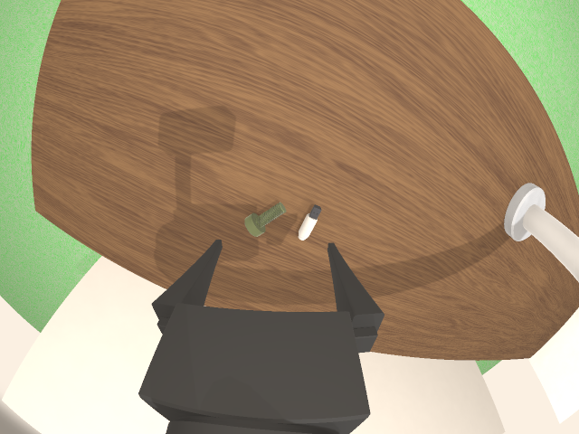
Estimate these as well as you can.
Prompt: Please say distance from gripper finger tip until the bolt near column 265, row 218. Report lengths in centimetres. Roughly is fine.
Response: ~6 centimetres.

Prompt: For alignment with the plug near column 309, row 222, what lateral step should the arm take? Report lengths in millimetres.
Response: 31 millimetres to the right.

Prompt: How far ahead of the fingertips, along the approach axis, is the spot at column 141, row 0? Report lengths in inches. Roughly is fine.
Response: ~3 inches.

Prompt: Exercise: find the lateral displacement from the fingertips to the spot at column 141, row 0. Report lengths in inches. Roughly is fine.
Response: 5 inches to the left.

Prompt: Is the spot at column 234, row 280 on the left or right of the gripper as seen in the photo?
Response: Left.

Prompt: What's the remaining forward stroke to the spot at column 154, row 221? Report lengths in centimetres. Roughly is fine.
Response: ~8 centimetres.

